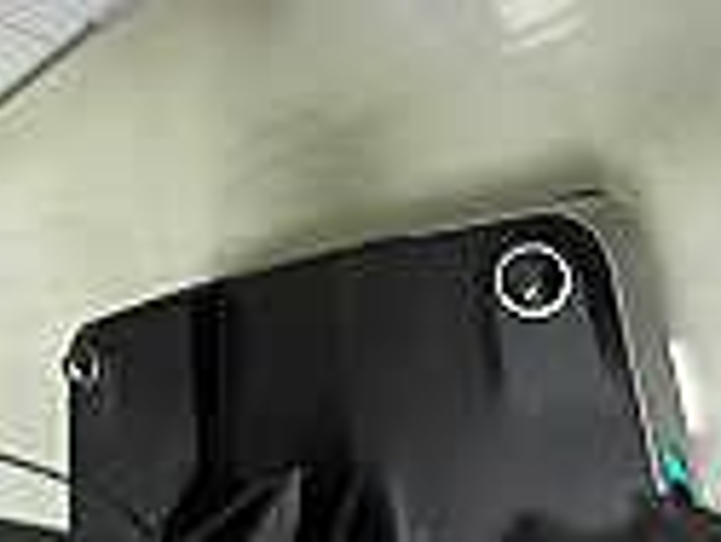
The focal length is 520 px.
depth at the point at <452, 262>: 41.4 cm
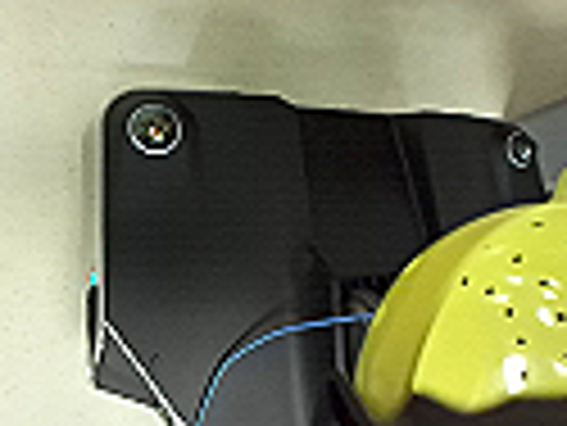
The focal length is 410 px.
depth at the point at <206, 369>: 40.3 cm
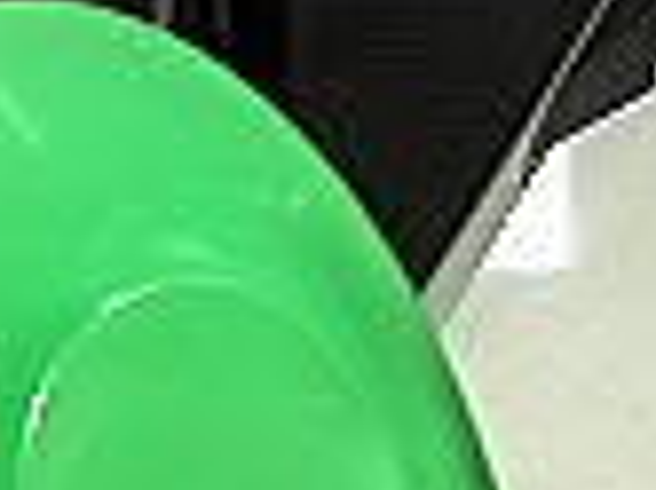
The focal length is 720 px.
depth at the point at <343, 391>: 15.9 cm
